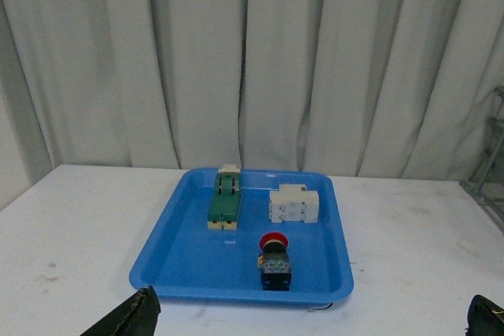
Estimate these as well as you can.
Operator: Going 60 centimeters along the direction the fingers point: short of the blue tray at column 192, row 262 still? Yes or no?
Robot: No.
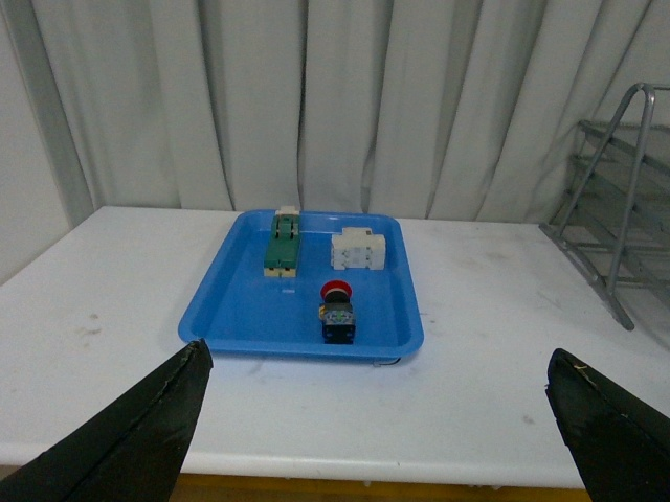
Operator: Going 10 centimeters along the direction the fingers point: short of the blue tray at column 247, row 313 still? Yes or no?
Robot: Yes.
